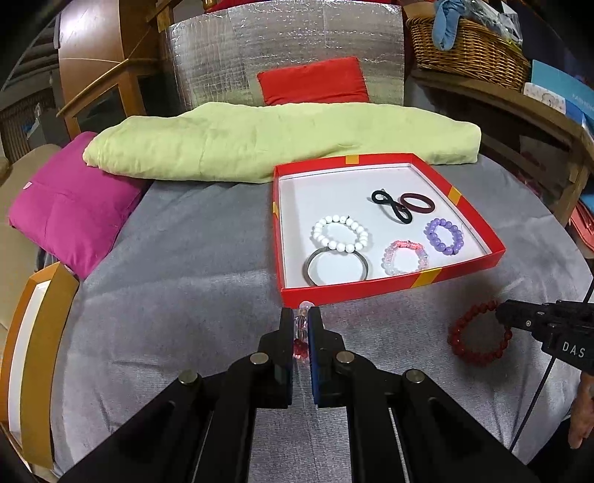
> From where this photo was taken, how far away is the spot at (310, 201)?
about 32.4 centimeters
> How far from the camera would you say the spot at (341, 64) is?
about 64.9 centimeters
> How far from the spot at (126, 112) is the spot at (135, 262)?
about 70.9 centimeters
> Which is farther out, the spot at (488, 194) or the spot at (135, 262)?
the spot at (488, 194)
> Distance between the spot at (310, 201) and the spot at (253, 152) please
about 13.9 centimeters
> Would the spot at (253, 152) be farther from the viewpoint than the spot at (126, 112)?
no
